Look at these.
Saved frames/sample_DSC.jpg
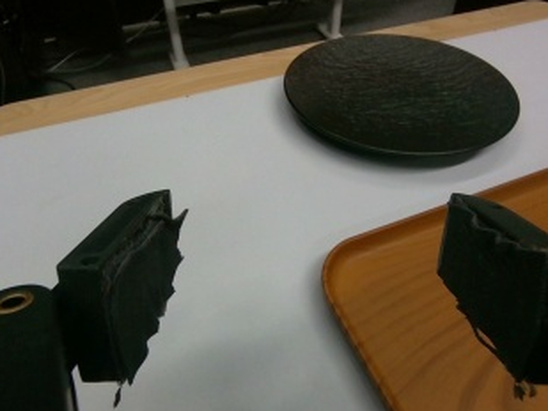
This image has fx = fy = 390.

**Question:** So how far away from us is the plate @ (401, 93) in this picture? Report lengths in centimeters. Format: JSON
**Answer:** {"answer_cm": 36.9}

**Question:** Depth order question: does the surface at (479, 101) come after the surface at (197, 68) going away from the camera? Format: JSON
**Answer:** {"answer": false}

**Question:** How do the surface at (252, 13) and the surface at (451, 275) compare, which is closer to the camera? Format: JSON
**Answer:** {"answer": "surface at (451, 275)"}

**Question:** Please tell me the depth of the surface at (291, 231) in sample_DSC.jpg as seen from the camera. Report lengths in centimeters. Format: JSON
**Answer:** {"answer_cm": 26.8}

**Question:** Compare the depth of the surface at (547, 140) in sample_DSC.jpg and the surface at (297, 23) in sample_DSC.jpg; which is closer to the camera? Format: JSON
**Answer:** {"answer": "surface at (547, 140) in sample_DSC.jpg"}

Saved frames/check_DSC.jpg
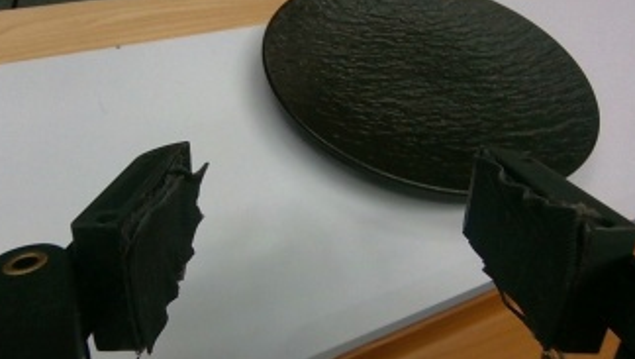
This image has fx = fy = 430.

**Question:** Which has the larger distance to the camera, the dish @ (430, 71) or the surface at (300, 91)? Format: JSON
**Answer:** {"answer": "dish @ (430, 71)"}

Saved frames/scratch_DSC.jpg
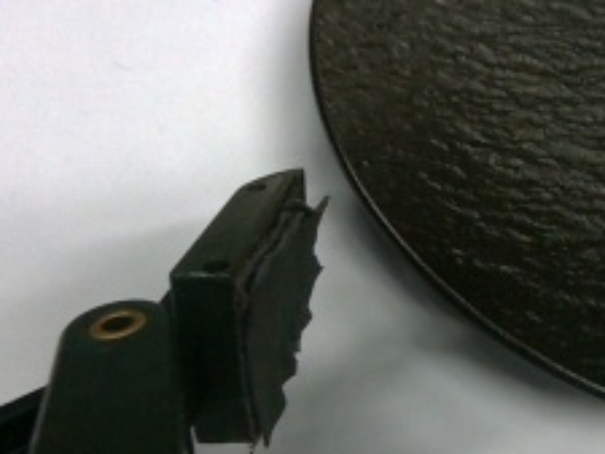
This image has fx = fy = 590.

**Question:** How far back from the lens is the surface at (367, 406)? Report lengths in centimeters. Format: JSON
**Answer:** {"answer_cm": 13.2}

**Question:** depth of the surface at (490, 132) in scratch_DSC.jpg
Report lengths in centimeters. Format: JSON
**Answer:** {"answer_cm": 15.5}

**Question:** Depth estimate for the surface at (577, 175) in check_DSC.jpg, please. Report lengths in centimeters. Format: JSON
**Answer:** {"answer_cm": 26.0}

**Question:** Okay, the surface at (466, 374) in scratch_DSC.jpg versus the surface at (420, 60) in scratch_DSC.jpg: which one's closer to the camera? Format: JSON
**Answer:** {"answer": "surface at (466, 374) in scratch_DSC.jpg"}

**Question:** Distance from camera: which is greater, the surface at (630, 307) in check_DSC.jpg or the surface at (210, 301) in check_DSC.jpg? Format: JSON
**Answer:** {"answer": "surface at (210, 301) in check_DSC.jpg"}

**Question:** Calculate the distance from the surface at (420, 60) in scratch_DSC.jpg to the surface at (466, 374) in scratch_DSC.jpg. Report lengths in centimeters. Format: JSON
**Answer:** {"answer_cm": 8.8}

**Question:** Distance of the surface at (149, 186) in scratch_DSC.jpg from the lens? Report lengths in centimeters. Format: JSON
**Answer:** {"answer_cm": 15.7}

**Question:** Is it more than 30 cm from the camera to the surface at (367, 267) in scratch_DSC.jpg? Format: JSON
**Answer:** {"answer": false}

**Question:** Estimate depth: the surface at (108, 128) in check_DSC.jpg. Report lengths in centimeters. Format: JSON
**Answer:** {"answer_cm": 23.0}

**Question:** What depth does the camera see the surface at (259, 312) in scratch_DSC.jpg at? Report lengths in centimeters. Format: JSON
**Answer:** {"answer_cm": 7.8}

